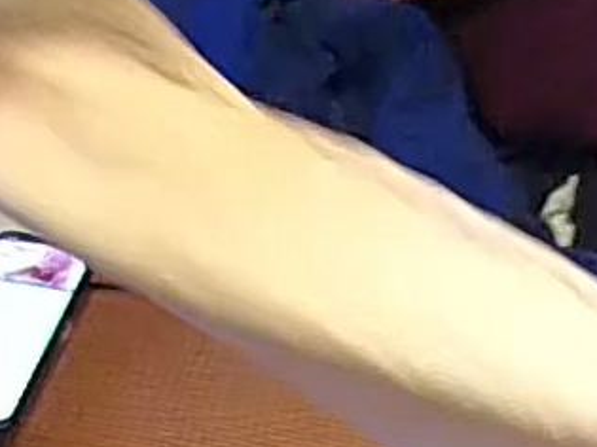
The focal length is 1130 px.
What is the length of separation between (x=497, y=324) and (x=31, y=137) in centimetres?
16.3

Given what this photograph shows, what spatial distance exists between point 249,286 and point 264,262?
0.034ft

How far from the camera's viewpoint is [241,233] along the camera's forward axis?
0.374 m

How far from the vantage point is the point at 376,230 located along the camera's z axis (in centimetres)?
37.2

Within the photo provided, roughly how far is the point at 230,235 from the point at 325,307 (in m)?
0.041

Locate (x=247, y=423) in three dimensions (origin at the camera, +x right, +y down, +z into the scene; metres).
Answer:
(-0.032, 0.125, 0.701)

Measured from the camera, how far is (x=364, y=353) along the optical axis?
0.353 m

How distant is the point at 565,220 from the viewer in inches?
33.15

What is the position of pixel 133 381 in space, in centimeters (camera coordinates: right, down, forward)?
(-10.6, 10.2, 72.5)

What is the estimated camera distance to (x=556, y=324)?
35.7 cm

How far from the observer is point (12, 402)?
71.6 centimetres

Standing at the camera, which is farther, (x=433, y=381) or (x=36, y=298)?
(x=36, y=298)

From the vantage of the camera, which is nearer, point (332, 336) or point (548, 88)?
point (332, 336)

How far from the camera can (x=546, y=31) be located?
83.5 centimetres

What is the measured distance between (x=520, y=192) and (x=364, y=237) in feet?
1.486

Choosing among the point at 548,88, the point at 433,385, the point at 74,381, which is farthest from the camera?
the point at 548,88

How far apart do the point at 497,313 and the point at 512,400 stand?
0.029m

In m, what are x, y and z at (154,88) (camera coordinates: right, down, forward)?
(-0.049, -0.046, 0.387)

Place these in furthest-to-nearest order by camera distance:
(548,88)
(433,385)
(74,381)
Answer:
(548,88)
(74,381)
(433,385)

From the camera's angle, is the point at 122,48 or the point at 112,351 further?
the point at 112,351

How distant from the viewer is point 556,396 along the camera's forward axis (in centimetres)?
34.7

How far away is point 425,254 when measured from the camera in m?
0.368

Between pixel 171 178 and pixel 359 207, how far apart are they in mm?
64
